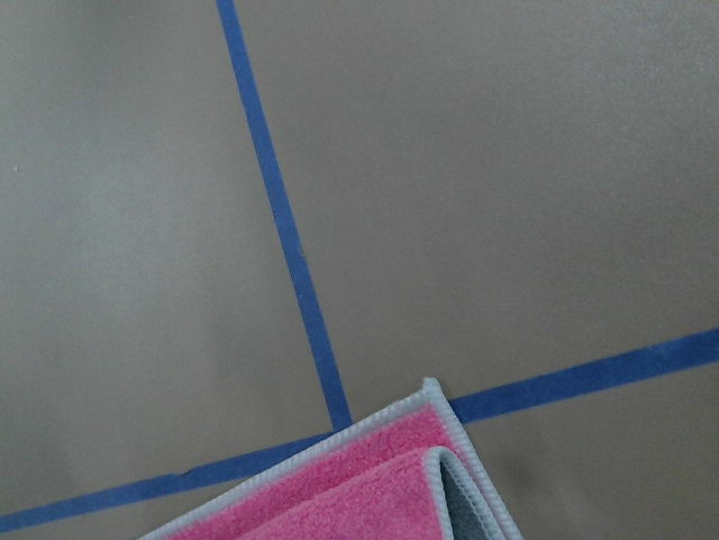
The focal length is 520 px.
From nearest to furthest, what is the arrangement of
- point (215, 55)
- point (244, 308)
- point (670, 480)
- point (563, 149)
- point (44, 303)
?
point (670, 480)
point (563, 149)
point (244, 308)
point (215, 55)
point (44, 303)

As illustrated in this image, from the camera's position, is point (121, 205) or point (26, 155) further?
point (26, 155)

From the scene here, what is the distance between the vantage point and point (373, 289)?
0.730ft

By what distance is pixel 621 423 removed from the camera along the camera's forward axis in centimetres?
17.8

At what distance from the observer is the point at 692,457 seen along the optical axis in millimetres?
168

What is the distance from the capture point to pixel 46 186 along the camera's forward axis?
328 mm

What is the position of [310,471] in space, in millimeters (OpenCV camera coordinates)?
(-21, 89, 226)

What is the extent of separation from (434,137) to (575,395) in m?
0.114

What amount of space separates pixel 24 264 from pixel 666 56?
0.365 metres

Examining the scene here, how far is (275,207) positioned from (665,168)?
16.1 cm

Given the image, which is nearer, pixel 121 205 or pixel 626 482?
pixel 626 482

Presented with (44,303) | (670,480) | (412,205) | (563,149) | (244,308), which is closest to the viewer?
(670,480)

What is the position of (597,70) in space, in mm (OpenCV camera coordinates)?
(87, -73, 190)

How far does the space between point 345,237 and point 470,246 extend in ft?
0.184

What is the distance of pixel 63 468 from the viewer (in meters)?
0.301

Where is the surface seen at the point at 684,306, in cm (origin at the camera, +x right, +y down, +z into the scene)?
(10.8, 1.3, 17.2)

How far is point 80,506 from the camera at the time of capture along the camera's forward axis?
0.958 ft

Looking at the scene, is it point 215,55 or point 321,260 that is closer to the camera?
point 321,260

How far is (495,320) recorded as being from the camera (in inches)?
7.84

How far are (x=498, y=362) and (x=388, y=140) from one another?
0.340 ft

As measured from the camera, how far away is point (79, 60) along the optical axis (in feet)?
1.060

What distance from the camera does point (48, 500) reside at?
305 millimetres

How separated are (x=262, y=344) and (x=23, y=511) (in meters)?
0.207
